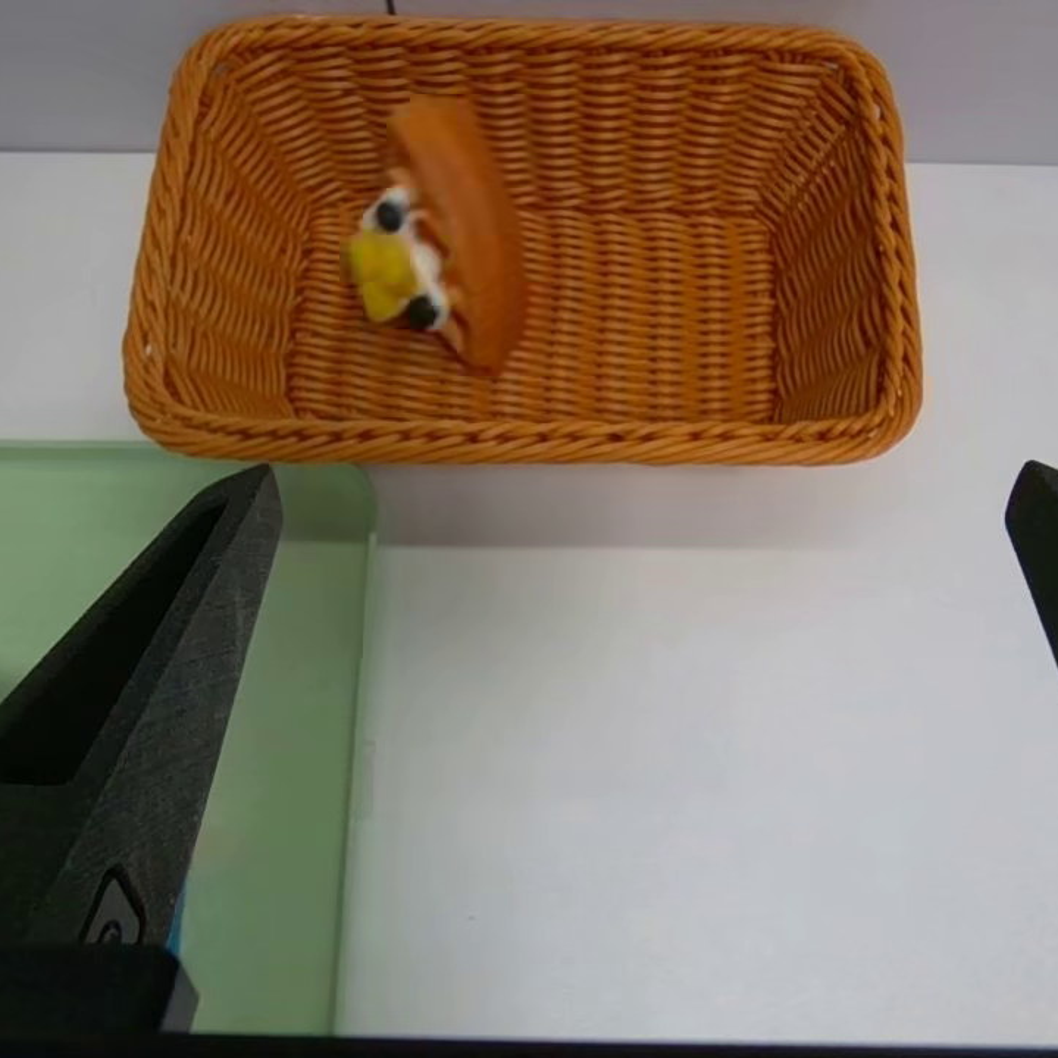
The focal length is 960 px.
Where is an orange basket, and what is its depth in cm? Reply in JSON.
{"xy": [698, 141], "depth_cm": 43.2}
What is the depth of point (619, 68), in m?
0.406
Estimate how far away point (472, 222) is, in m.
0.385
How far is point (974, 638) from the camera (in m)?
0.409
